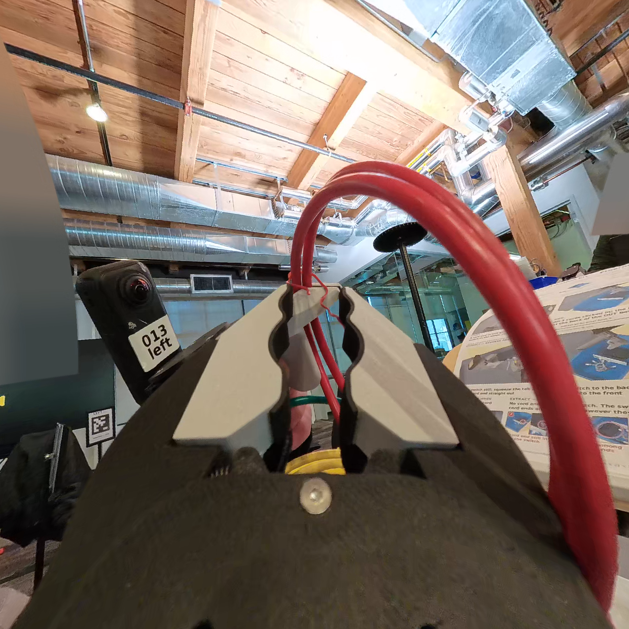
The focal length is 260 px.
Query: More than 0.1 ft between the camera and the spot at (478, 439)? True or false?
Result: true
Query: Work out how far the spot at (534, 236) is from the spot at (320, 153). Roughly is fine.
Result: 6 ft
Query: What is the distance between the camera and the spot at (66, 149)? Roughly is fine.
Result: 8 ft
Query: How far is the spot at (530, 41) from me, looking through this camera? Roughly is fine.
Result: 5 ft
